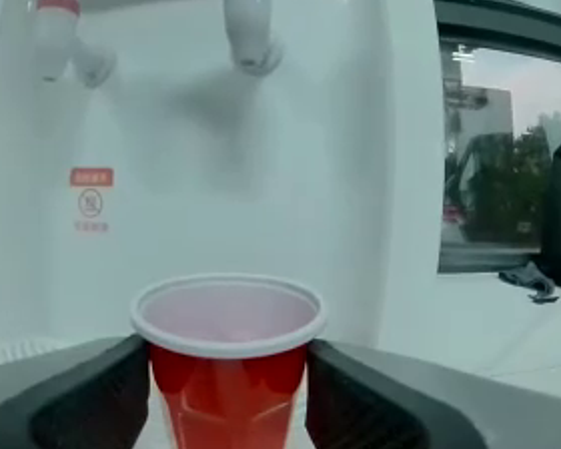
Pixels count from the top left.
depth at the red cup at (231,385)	8.1 centimeters
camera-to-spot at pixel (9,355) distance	15.4 centimeters
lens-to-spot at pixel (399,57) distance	13.0 centimeters
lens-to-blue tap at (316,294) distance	not found
